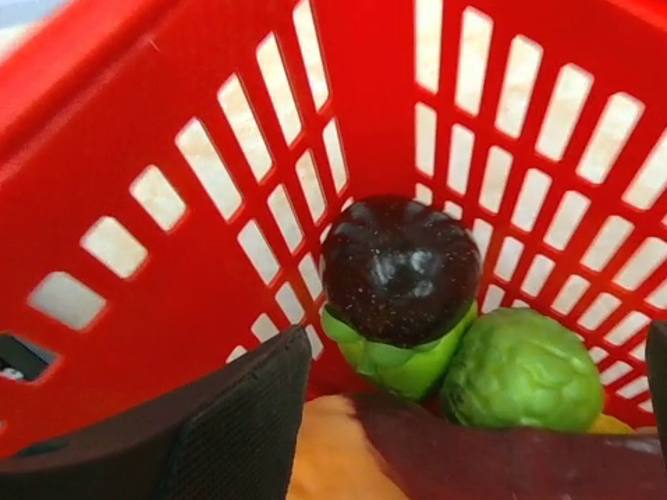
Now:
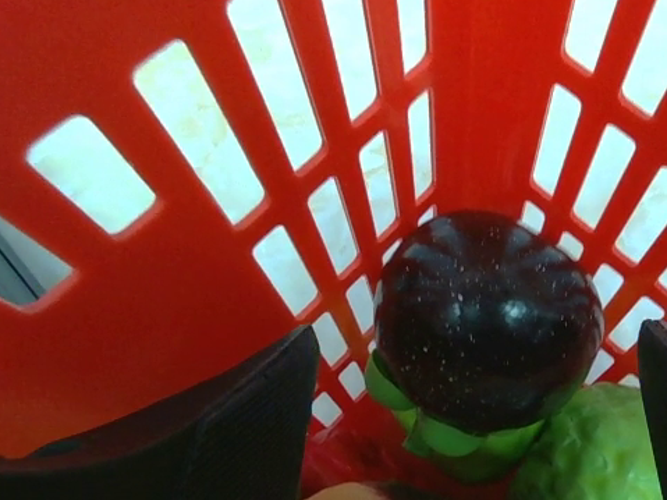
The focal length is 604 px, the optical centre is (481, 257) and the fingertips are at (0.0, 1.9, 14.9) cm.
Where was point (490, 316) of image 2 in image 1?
[399, 260]
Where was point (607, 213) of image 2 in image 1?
[469, 183]
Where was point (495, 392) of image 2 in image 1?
[411, 311]
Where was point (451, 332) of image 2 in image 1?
[376, 275]
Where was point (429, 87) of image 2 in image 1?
[334, 116]
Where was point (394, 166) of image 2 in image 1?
[319, 171]
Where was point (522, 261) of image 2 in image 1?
[418, 222]
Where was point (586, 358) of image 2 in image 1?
[472, 282]
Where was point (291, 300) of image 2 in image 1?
[263, 272]
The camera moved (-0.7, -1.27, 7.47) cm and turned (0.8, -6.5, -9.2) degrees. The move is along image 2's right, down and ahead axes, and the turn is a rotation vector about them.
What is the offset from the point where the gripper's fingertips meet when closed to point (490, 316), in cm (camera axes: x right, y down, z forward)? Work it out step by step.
In image 1: (399, 260)
Lens distortion: small
With the camera's turn undone = (399, 260) rotated by (-0.8, 6.5, 9.2) degrees = (468, 261)
Parallax in y = 261 − 316 = -55 px
Pixels from centre = 261 − 257 = 4 px
Depth = (focal length × move down − pixels from centre × move ahead) / parallax = (604 × (-1.27) − 4 × 7.47) / (-55) = (-767.08 − 29.88) / (-55) = -796.96 / (-55) = 14.5 cm
Right of the camera = (x − centre x) × depth / focal length = (490 − 481) × 14.5 / 604 = 0.2 cm
Down from the camera = (y − centre y) × depth / focal length = (316 − 257) × 14.5 / 604 = 1.4 cm
From the fingertips = (right, down, depth) − fingertips = (0.2, 1.4, 14.5) − (0.0, 1.9, 14.9) = (0.2, -0.5, -0.4) cm
Would closing now pinch that exact spot? yes
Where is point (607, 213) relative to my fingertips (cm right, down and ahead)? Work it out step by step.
In image 1: (469, 183)
Lens distortion: small
With the camera's turn undone = (469, 183) rotated by (-0.8, 6.5, 9.2) degrees = (549, 196)
Parallax in x = 549 − 607 = -58 px
Pixels from centre = 549 − 481 = 68 px
Depth = (focal length × move right − pixels from centre × move ahead) / parallax = (604 × (-0.7) − 68 × 7.47) / (-58) = (-422.8 − 507.96) / (-58) = -930.76 / (-58) = 16.0 cm
Right of the camera = (x − centre x) × depth / focal length = (607 − 481) × 16.0 / 604 = 3.3 cm
Down from the camera = (y − centre y) × depth / focal length = (213 − 257) × 16.0 / 604 = -1.2 cm
From the fingertips = (right, down, depth) − fingertips = (3.3, -1.2, 16.0) − (0.0, 1.9, 14.9) = (3.3, -3.1, 1.1) cm
Would closing now pinch that exact spot? no
